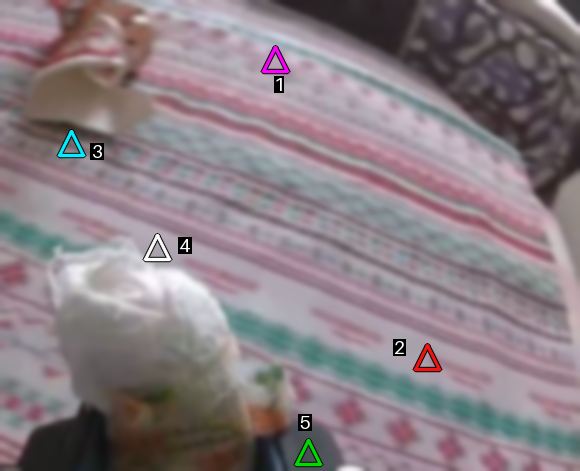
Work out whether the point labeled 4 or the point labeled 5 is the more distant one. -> the point labeled 4
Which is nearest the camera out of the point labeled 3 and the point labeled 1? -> the point labeled 3
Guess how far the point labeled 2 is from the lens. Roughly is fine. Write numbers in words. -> twenty-six centimetres
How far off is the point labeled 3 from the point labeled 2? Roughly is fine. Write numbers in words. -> twenty-four centimetres
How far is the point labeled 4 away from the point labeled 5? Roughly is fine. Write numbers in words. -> nineteen centimetres
